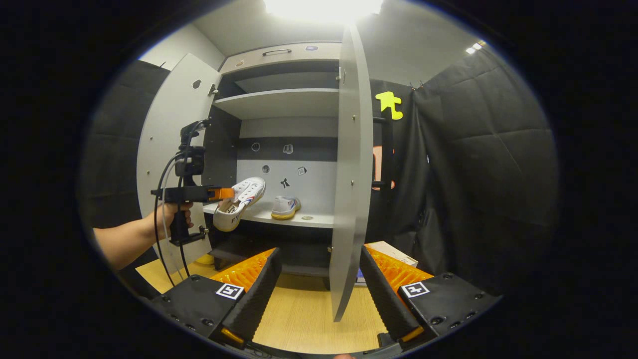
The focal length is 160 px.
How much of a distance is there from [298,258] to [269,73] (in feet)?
2.58

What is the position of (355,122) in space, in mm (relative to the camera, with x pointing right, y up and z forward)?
(46, 89, 191)

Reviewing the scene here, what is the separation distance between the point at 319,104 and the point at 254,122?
347 millimetres

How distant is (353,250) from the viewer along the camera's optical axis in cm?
17.2

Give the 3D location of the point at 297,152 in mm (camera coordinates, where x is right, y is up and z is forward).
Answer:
(-101, 152, 685)

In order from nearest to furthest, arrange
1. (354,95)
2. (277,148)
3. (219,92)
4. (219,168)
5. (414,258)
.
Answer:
(354,95)
(219,92)
(219,168)
(277,148)
(414,258)

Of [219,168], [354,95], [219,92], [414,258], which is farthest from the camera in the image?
[414,258]

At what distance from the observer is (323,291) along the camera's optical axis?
0.43 metres

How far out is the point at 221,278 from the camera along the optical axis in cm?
7.5

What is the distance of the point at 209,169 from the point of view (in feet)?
1.60

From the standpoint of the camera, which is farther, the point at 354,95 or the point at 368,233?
the point at 368,233

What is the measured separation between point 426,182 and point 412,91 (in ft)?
2.68

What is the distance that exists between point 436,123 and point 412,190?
531 millimetres

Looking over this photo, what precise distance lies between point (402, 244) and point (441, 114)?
101.8 cm

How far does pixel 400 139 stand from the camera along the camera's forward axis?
3.111 ft

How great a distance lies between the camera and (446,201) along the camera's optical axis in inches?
27.51

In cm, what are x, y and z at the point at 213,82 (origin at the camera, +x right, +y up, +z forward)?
(-38.2, 41.0, 35.8)

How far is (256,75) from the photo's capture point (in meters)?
0.45

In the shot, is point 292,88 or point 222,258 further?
point 292,88

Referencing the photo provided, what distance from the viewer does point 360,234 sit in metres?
0.17

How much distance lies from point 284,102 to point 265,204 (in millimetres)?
460

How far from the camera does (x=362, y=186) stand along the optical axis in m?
0.17
